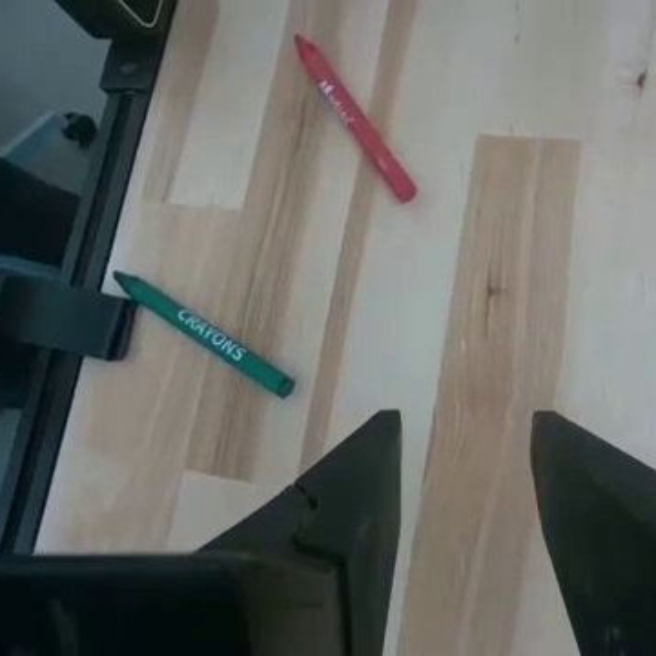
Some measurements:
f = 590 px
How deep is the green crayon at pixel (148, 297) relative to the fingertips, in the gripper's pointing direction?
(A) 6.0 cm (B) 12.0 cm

B

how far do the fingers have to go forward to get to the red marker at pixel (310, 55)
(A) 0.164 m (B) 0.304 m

A

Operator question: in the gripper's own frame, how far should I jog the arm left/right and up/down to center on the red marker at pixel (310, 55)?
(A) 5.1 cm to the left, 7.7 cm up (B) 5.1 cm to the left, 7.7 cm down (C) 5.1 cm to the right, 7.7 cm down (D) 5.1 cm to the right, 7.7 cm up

A

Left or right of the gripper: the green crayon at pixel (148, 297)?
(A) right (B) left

B

